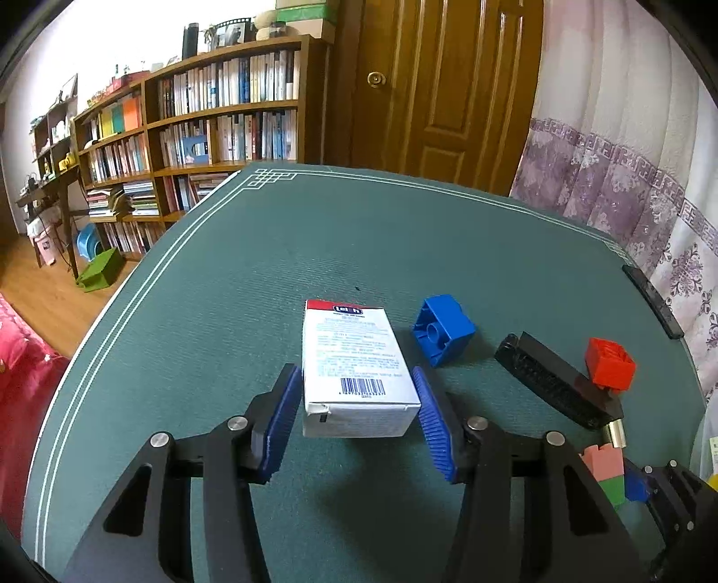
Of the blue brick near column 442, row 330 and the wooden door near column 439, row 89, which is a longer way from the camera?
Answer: wooden door
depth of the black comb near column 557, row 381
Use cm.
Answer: 13.5
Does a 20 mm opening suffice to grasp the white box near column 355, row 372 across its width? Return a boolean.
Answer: false
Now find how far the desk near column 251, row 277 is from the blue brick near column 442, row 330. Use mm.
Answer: 153
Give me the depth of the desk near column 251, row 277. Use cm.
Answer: 21.6
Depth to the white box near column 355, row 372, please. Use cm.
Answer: 10.9
